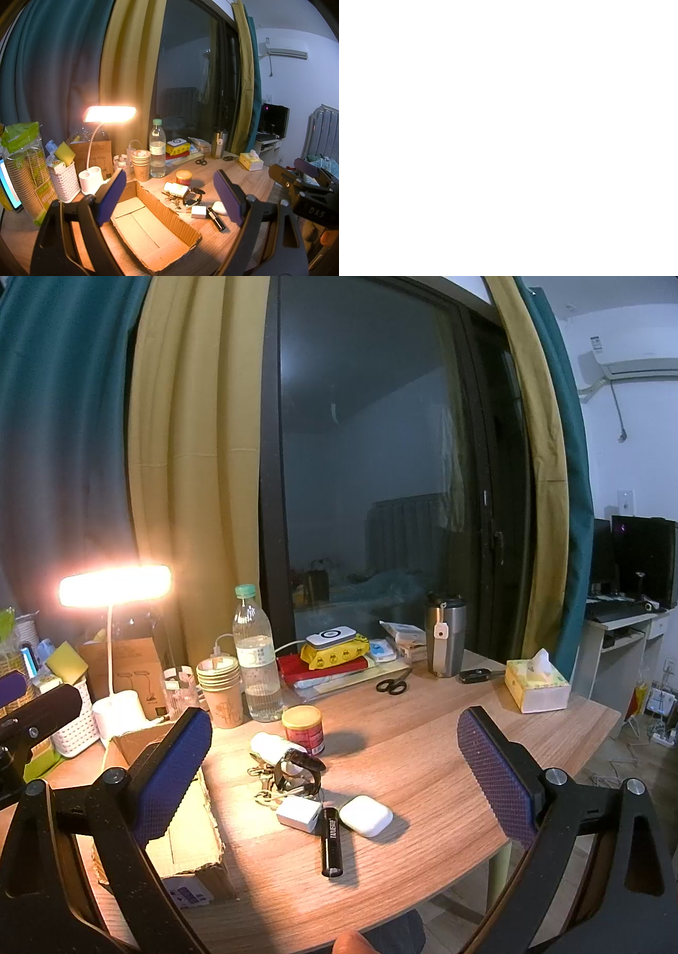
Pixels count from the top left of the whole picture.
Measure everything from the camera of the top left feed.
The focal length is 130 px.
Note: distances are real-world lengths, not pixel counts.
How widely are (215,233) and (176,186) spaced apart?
200 mm

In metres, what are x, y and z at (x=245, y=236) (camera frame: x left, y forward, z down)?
(-0.038, 0.042, 0.049)

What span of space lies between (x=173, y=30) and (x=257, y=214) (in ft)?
3.38

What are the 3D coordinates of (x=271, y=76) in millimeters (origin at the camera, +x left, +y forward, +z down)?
(-1720, 1467, -1011)

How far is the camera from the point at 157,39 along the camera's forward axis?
494 mm

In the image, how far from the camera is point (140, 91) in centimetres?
55.7

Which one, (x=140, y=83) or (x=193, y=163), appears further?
(x=193, y=163)

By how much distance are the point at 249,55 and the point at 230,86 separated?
432 millimetres

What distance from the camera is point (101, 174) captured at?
404 millimetres

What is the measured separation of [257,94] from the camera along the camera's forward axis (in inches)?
40.03

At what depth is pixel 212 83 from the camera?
1.20 metres

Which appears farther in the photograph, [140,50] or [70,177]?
[140,50]

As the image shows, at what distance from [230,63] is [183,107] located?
81.5 cm

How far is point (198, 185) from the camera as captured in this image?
18.38 inches

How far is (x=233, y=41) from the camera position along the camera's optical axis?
1095mm

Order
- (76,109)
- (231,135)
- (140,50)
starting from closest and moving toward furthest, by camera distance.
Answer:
(76,109) < (140,50) < (231,135)

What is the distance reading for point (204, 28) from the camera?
940 millimetres
